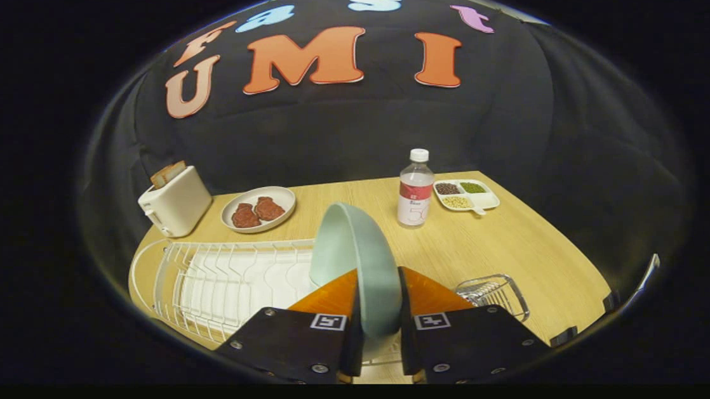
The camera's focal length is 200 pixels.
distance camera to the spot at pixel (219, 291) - 0.256 m
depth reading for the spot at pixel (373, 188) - 0.555 m
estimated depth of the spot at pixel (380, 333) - 0.081 m
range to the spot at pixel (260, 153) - 0.589 m
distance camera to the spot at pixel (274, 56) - 0.400 m
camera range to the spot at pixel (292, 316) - 0.072 m
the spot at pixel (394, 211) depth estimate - 0.456 m
